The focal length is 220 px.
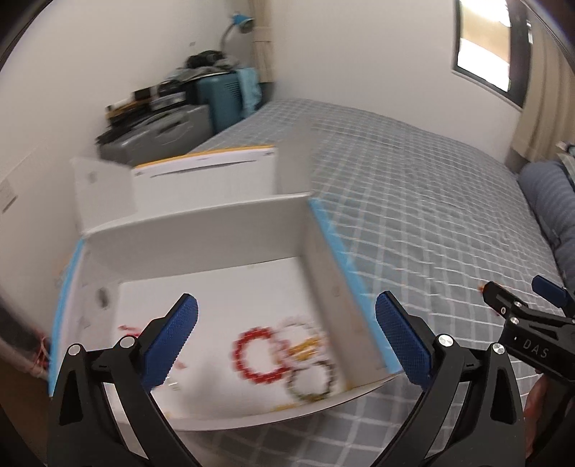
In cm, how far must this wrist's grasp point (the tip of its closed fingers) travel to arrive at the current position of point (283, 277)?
19.8

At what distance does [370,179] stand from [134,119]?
83.3 centimetres

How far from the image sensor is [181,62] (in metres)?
0.73

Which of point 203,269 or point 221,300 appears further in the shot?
point 203,269

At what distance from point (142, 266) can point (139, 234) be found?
0.07 meters

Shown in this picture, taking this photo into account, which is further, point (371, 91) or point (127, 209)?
point (371, 91)

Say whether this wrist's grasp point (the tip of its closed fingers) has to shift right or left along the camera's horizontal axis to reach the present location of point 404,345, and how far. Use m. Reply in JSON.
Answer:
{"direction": "right", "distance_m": 0.050}

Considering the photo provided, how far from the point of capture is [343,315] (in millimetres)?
224

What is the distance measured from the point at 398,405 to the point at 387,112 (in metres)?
1.20

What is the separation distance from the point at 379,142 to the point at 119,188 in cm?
89.4

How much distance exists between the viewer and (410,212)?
0.47 meters

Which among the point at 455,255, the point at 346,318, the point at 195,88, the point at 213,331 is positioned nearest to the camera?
the point at 346,318

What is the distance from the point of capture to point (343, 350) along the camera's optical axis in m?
0.23

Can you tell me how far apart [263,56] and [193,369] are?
1.25 metres

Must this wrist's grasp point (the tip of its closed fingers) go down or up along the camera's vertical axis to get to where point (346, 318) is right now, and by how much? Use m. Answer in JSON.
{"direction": "down", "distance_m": 0.052}

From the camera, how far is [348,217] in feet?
1.46

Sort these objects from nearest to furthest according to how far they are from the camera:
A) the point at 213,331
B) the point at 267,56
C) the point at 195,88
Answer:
the point at 213,331
the point at 195,88
the point at 267,56

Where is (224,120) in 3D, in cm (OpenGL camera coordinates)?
(-27.3, 51.3, -86.3)

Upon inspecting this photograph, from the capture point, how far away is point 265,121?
898mm

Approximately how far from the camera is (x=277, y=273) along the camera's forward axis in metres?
0.33

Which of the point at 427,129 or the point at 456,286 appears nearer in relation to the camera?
the point at 456,286

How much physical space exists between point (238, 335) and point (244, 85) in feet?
3.40

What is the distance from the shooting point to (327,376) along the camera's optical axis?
8.82 inches

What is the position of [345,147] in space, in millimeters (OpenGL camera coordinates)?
(216, 322, -742)

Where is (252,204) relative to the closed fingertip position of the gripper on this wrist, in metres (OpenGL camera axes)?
(-0.040, 0.073, -0.132)

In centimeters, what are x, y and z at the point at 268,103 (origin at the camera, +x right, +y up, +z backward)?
(-9.7, 72.4, -104.7)

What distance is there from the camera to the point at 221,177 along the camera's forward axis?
18.00 inches
